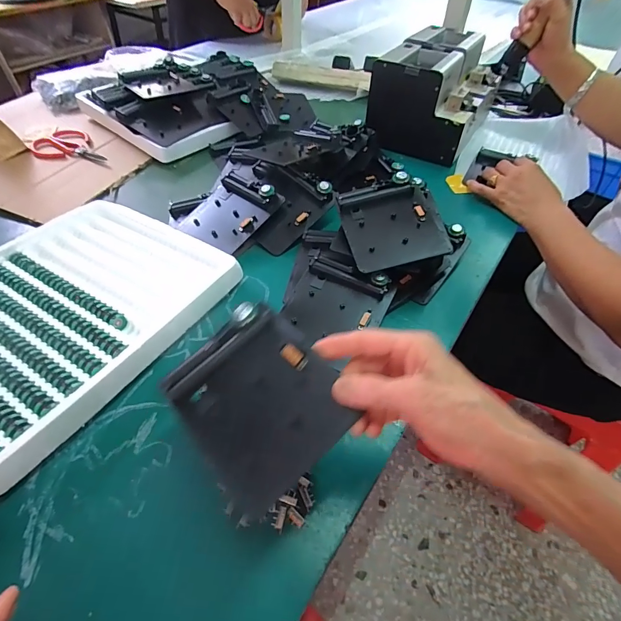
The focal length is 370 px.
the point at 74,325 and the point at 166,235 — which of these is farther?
the point at 166,235

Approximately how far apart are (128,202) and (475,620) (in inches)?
45.51

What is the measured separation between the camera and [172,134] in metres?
0.689

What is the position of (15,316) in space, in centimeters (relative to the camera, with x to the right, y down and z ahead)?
(-32.8, 0.7, 40.9)

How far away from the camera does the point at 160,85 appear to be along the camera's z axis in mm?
738

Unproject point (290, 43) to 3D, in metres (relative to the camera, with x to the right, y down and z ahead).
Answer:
(-0.060, -0.797, 1.099)

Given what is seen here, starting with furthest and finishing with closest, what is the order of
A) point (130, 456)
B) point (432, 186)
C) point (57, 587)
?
1. point (432, 186)
2. point (130, 456)
3. point (57, 587)

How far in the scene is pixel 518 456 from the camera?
0.719 feet

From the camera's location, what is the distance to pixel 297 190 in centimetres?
55.9

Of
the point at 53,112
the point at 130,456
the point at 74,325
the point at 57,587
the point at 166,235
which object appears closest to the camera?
the point at 57,587

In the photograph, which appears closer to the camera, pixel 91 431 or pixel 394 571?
pixel 91 431

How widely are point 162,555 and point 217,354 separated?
162mm

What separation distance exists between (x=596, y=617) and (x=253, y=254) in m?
1.149

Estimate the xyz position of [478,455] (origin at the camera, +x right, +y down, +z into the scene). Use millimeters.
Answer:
(105, 90, 230)

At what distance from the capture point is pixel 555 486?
224 mm

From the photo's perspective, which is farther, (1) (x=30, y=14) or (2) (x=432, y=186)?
(1) (x=30, y=14)

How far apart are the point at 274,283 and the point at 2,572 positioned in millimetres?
359

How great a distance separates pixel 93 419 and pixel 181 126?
1.889ft

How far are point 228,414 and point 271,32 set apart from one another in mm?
1397

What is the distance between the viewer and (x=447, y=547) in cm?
95.8

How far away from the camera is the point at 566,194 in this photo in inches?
24.04

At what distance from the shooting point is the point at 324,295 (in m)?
0.446

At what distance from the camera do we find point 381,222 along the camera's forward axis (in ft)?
1.518
